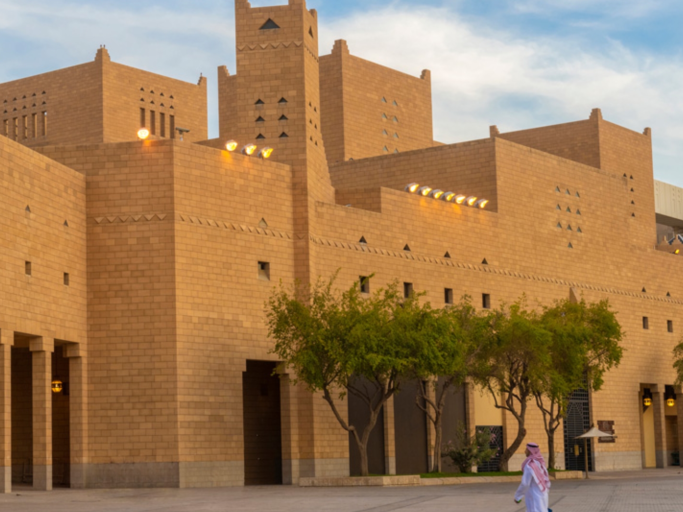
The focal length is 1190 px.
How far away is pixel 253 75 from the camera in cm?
3873

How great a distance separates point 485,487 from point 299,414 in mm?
6706

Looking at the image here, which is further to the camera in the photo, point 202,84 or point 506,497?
point 202,84

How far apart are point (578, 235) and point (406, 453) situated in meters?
15.1

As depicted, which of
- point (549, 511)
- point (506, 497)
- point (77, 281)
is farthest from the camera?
point (77, 281)

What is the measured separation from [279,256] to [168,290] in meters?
4.70

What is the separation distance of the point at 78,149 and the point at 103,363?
631 cm

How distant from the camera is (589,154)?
61.0 metres

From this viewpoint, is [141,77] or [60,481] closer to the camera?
[60,481]

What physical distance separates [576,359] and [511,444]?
18.1 ft

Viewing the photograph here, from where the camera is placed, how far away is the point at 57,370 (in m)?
36.9

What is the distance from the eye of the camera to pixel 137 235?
33.9m

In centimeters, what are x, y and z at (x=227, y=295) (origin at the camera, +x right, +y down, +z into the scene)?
(-339, 117, 3513)

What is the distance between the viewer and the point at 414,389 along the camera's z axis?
4303cm

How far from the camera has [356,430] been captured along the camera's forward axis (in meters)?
39.4

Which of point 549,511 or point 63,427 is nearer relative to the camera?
point 549,511

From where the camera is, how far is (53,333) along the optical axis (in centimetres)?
3195

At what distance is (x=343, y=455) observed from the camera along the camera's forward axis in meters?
37.9

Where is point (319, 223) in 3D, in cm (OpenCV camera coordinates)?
(-72, -105, 3856)

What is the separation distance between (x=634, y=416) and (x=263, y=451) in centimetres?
2137

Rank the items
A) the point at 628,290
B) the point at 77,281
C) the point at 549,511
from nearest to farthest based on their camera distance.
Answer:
the point at 549,511, the point at 77,281, the point at 628,290

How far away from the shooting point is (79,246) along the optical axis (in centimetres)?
3372

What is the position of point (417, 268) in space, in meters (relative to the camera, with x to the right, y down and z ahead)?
(2.75, 0.47, 42.88)
